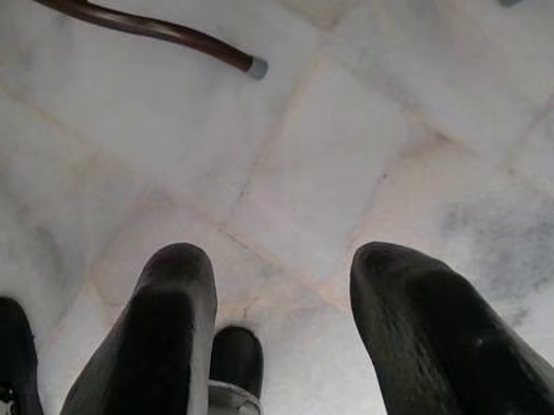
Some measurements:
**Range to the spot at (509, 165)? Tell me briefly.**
Approximately 68.7 centimeters.

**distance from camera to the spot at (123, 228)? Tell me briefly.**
Looks like 66.3 centimeters.

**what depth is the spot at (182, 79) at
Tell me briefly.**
Around 69.2 centimeters.

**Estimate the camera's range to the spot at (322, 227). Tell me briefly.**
Roughly 66.6 centimeters.

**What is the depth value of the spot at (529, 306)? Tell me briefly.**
Its depth is about 66.0 centimeters.

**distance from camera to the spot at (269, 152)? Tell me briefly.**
It's roughly 68.0 centimeters from the lens.

